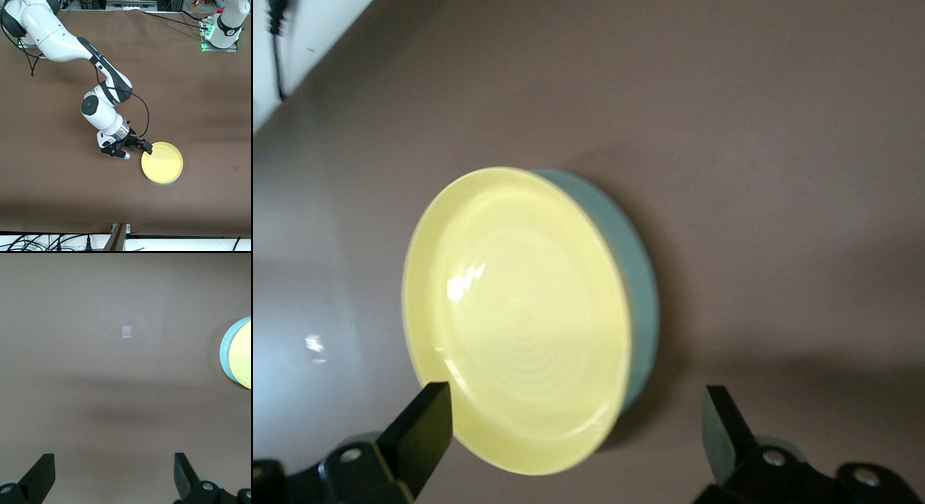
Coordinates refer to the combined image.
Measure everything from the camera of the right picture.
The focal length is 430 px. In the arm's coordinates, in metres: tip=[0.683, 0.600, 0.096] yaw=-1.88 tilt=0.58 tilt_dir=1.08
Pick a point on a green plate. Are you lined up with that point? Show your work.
Green plate: pixel (636, 286)
Where the gripper would land: (677, 341)
Error right in the image ≈ -0.016 m
Error up in the image ≈ 0.032 m
Image right, in the arm's axes = (cos(yaw), sin(yaw)) = (cos(-1.88), sin(-1.88)) = (-0.304, -0.953)
Image up, in the arm's axes = (-sin(yaw), cos(yaw)) = (0.953, -0.304)
Move = error right · image right + error up · image up = -0.016 · (-0.304, -0.953) + 0.032 · (0.953, -0.304) = (0.035, 0.006) m
New position = tip + move = (0.683, 0.600) + (0.035, 0.006) = (0.718, 0.606) m
Length of the move = √(0.035² + 0.006²) = 0.036 m
Lined up (within 0.02 m)? 0.036 ≥ 0.02, so no
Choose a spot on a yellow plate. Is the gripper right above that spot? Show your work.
Yellow plate: pixel (519, 317)
Where the gripper would land: (677, 341)
Error right in the image ≈ -0.102 m
Error up in the image ≈ 0.007 m
Image right, in the arm's axes = (cos(yaw), sin(yaw)) = (cos(-1.88), sin(-1.88)) = (-0.304, -0.953)
Image up, in the arm's axes = (-sin(yaw), cos(yaw)) = (0.953, -0.304)
Move = error right · image right + error up · image up = -0.102 · (-0.304, -0.953) + 0.007 · (0.953, -0.304) = (0.038, 0.095) m
New position = tip + move = (0.683, 0.600) + (0.038, 0.095) = (0.721, 0.695) m
Length of the move = √(0.038² + 0.095²) = 0.102 m
Lined up (within 0.02 m)? 0.102 ≥ 0.02, so no
